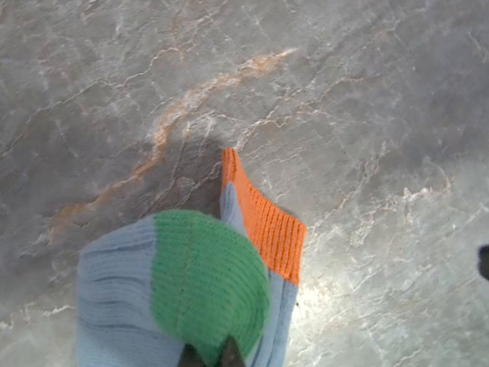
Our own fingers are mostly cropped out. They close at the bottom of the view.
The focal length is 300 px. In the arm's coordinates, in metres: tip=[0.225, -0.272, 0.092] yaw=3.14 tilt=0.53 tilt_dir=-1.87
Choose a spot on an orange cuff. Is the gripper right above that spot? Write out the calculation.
Orange cuff: at (276, 231)
Going straight down, the gripper lands at: (180, 287)
Offset right in the image ≈ 0.056 m
Offset up in the image ≈ 0.029 m
Image right, in the arm's axes = (cos(yaw), sin(yaw)) = (cos(3.14), sin(3.14)) = (-1.000, 0.002)
Image up, in the arm's axes = (-sin(yaw), cos(yaw)) = (-0.002, -1.000)
Move = offset right * image right + offset up * image up = 0.056 * (-1.000, 0.002) + 0.029 * (-0.002, -1.000) = (-0.056, -0.029) m
Goal = tip + move = (0.225, -0.272) + (-0.056, -0.029) = (0.169, -0.301) m
Length of the move = sqrt((-0.056)^2 + (-0.029)^2) = 0.063 m
Lined up (within 0.02 m)? 0.063 >= 0.02, so no
